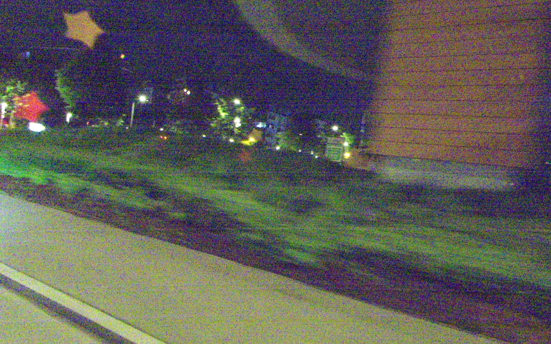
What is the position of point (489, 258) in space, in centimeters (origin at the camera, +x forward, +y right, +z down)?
(454, 284, 111)

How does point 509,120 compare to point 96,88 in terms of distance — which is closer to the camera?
point 509,120

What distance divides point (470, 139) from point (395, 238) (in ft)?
10.4

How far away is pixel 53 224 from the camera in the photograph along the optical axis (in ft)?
22.3

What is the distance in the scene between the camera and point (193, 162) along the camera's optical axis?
10.9m

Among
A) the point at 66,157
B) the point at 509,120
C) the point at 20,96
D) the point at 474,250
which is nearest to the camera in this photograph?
the point at 474,250

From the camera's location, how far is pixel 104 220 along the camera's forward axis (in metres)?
7.37

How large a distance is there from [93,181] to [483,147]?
32.3 feet

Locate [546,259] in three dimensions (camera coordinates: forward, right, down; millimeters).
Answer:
(4263, 3403, 1055)

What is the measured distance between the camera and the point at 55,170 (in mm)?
11077

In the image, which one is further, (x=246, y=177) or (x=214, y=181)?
(x=214, y=181)

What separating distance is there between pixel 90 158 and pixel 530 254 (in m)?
10.9

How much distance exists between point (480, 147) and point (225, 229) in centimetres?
518

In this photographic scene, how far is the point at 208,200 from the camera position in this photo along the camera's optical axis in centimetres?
672

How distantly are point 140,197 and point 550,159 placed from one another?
32.1 metres

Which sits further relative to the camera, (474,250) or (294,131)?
(294,131)

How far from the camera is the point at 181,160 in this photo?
11.6 m

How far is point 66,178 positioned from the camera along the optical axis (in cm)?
973

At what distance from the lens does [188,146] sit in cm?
1215

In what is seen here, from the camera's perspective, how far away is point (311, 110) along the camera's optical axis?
74.9 metres

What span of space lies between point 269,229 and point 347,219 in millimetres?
1310

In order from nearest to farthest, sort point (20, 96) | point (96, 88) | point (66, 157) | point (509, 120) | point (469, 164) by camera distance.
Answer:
1. point (509, 120)
2. point (469, 164)
3. point (66, 157)
4. point (96, 88)
5. point (20, 96)

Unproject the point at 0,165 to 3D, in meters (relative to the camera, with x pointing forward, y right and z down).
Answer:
(11.84, -8.65, -0.19)
